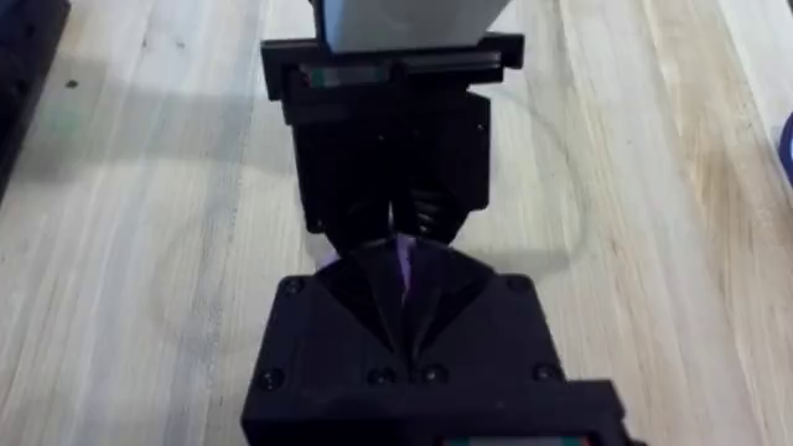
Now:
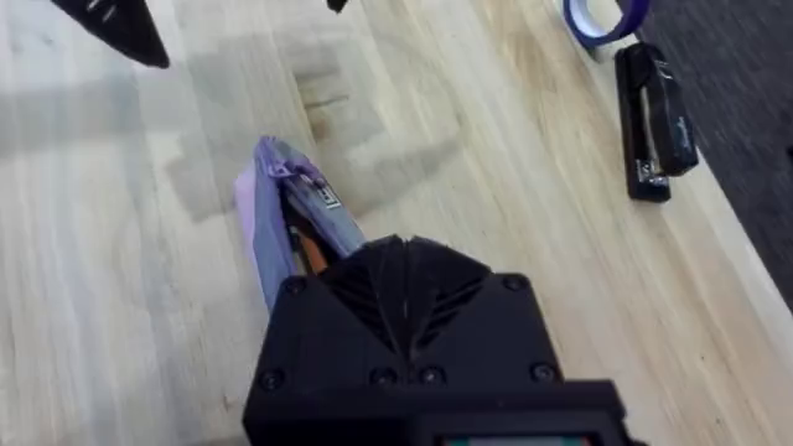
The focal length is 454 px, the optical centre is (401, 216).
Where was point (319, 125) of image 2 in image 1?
hidden
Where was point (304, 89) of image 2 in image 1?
hidden
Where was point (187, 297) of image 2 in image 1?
[219, 386]
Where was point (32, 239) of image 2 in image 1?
[81, 258]
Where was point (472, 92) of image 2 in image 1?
[639, 217]
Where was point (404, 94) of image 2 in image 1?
[551, 198]
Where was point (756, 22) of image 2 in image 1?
out of view
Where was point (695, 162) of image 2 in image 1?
out of view
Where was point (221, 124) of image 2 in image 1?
hidden
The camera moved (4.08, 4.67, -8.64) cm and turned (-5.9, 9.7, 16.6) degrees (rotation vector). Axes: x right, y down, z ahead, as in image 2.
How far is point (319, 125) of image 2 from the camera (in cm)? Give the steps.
Match in image 1: hidden, so can't triangulate
Depth ≈ 42.5 cm
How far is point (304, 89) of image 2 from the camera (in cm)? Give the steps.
Match in image 1: hidden, so can't triangulate
Depth ≈ 43.5 cm
